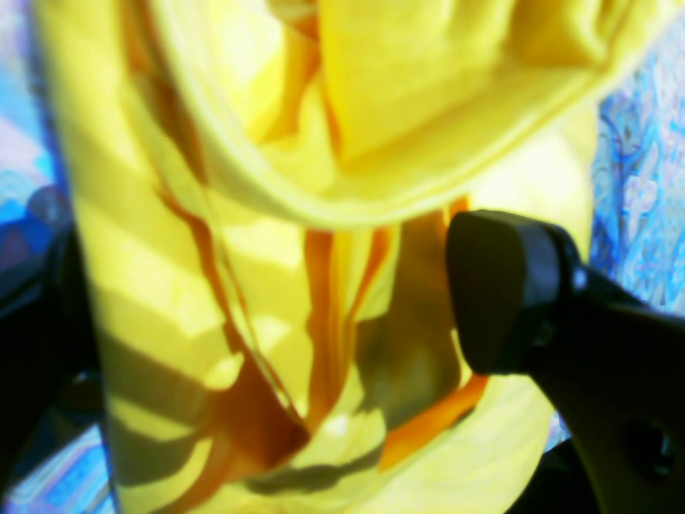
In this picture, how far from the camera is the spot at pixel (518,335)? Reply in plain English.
I'd say 7.4 centimeters.

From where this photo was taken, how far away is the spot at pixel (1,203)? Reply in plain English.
Somewhere near 9.0 centimeters.

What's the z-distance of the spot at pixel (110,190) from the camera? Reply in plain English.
It's 7.1 centimeters away.

